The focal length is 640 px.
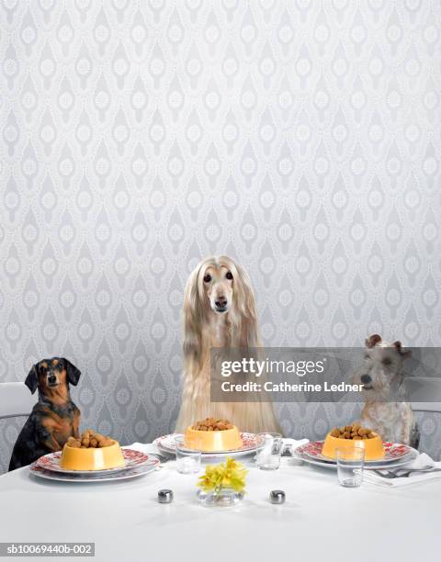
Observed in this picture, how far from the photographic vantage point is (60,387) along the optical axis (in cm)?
238

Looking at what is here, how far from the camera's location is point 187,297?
2.55 metres

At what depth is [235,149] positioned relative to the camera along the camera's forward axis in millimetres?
3205

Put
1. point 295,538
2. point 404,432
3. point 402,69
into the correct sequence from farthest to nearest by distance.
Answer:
point 402,69 → point 404,432 → point 295,538

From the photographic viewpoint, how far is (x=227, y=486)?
1361 millimetres

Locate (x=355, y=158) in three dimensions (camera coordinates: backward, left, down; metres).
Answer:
(-3.20, -0.68, -0.62)

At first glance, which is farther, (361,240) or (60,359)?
(361,240)

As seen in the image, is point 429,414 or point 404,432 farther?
point 429,414

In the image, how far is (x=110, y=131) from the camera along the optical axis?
127 inches

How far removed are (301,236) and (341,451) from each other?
1.80m

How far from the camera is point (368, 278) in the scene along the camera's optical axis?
3.21 metres

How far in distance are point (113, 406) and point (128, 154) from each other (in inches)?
50.6

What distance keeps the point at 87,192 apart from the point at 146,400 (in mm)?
1105

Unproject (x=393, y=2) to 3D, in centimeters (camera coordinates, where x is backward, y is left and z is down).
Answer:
(-320, -87, -140)

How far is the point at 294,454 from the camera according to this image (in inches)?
69.9

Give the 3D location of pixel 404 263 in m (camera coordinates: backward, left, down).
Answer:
(-3.21, -0.93, -0.09)

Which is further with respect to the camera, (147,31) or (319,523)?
(147,31)

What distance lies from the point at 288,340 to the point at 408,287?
656 millimetres

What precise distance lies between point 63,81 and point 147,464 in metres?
2.27

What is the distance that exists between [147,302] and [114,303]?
6.7 inches

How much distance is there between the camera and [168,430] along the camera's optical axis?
3219mm

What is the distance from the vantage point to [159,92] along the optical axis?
127 inches

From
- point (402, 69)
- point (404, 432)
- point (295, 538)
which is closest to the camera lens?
point (295, 538)
